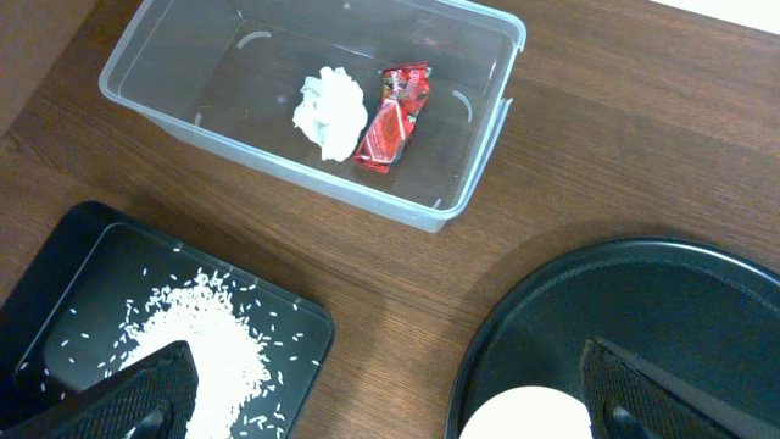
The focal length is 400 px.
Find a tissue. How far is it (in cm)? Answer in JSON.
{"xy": [332, 115], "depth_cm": 37.3}
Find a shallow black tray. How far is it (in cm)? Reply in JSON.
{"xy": [667, 296], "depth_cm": 35.1}
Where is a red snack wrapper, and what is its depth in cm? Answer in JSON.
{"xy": [405, 78], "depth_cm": 39.4}
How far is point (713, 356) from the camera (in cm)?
33.6
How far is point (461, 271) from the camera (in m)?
0.368
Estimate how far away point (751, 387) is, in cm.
32.9
